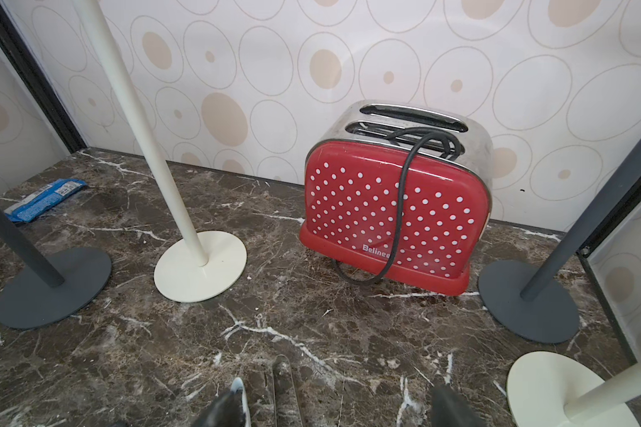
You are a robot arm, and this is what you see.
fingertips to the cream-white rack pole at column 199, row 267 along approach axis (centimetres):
32
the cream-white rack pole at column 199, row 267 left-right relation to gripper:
left
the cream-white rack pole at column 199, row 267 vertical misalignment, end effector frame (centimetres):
14 down
